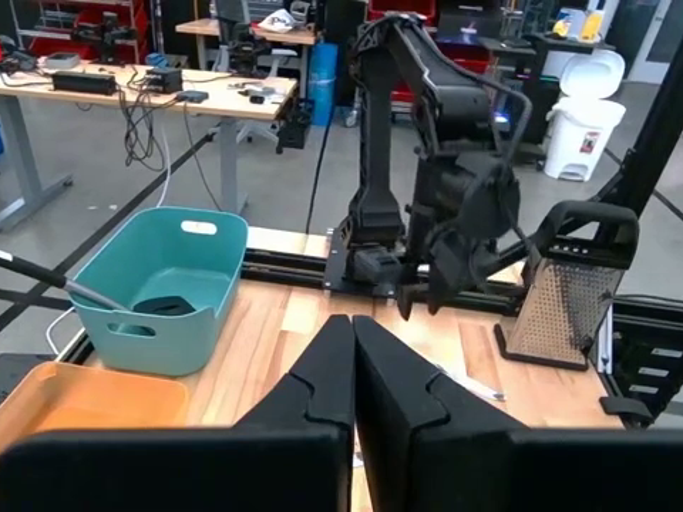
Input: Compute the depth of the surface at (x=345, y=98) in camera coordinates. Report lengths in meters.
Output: approximately 4.456 m
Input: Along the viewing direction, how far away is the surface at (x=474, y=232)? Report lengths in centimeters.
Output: approximately 45.6 cm
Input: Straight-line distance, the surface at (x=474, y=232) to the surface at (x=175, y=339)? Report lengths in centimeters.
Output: approximately 36.7 cm
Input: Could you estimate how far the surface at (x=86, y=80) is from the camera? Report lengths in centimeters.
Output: approximately 193.4 cm
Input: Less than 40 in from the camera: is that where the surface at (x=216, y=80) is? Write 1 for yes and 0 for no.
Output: 0
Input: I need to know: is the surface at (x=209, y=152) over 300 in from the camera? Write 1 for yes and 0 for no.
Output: 0
